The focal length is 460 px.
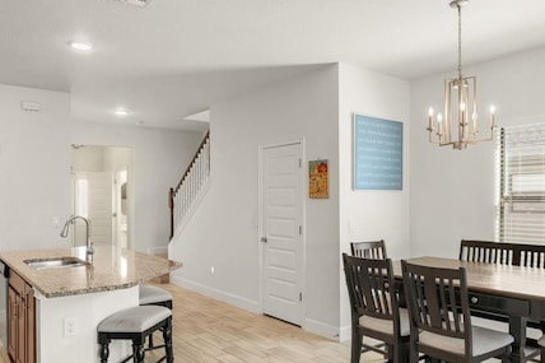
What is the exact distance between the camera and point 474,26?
3452 millimetres

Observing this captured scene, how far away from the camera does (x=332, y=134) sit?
454 centimetres

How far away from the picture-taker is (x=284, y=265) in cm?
519

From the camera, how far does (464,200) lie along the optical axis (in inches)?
178

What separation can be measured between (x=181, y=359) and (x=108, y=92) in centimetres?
358

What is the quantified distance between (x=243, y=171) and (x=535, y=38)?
3561 millimetres

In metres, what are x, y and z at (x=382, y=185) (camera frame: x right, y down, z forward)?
(1.18, 0.04, 4.79)

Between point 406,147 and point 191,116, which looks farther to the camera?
point 191,116

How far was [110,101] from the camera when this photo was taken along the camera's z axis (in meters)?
6.62

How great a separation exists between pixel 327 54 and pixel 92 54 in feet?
7.05

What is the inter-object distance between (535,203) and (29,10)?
436 centimetres

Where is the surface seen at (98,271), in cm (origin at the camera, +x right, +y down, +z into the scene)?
(-122, 65, 337)

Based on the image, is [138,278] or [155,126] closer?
[138,278]

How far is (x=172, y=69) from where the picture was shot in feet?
16.1

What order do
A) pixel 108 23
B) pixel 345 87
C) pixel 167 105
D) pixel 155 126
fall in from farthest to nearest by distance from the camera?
pixel 155 126 → pixel 167 105 → pixel 345 87 → pixel 108 23

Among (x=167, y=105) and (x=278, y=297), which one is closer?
(x=278, y=297)

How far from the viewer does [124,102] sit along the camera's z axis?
6704 millimetres

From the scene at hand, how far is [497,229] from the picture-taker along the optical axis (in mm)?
4232

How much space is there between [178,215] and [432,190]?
462 centimetres

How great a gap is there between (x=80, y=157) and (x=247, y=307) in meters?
7.16

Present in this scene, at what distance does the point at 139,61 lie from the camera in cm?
463

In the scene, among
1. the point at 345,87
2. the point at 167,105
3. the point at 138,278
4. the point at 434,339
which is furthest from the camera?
the point at 167,105

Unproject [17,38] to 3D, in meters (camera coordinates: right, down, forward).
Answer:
(-2.07, -1.16, 4.04)
